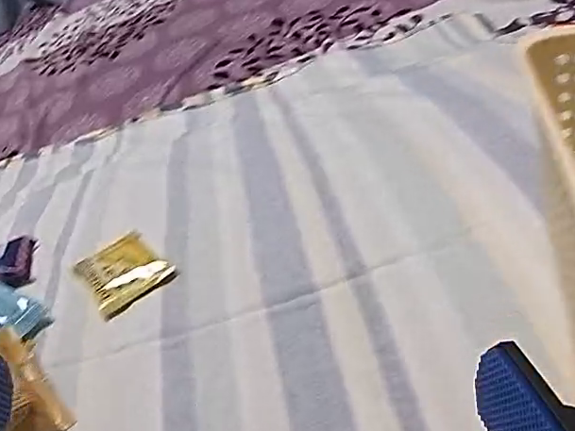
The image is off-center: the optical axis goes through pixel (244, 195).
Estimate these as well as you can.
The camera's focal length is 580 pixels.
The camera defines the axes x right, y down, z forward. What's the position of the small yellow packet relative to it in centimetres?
(-8.0, 5.8, 38.0)

